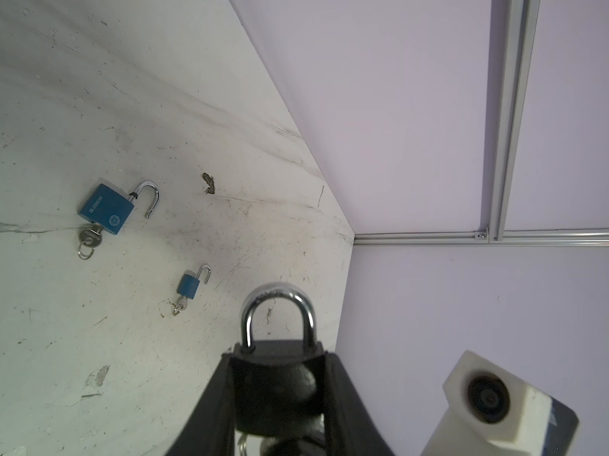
> Find the depth of the surface at (227, 333).
It's roughly 39.1 centimetres from the lens.
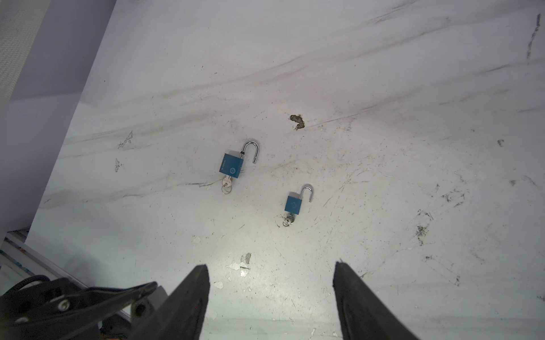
> Find the depth of the surface at (478, 218).
It's roughly 27.8 centimetres from the lens.
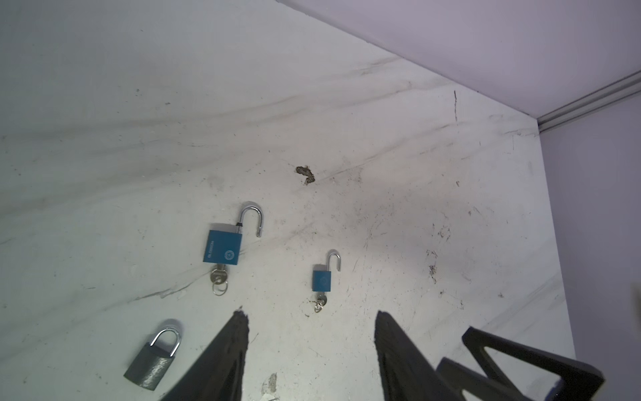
> Find the depth of the surface at (242, 357).
It's roughly 8.7 centimetres from the lens.
